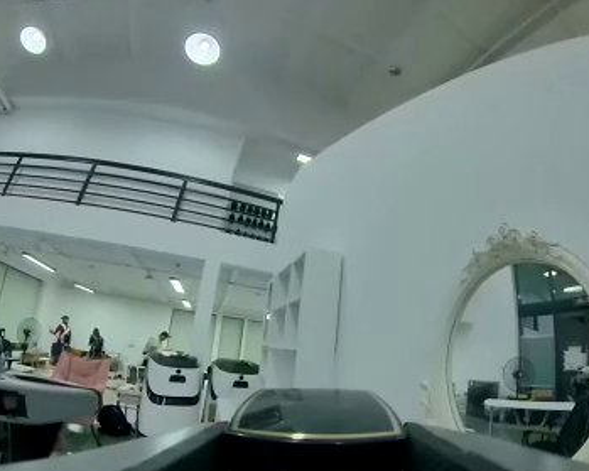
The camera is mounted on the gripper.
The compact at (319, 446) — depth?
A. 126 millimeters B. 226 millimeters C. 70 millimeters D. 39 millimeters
C
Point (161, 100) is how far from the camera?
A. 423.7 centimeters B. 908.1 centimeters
A
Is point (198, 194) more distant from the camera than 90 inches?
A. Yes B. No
A
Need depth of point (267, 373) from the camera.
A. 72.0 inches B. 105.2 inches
A
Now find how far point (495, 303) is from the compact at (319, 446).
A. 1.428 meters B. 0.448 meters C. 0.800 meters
C
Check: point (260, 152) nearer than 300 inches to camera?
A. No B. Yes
B
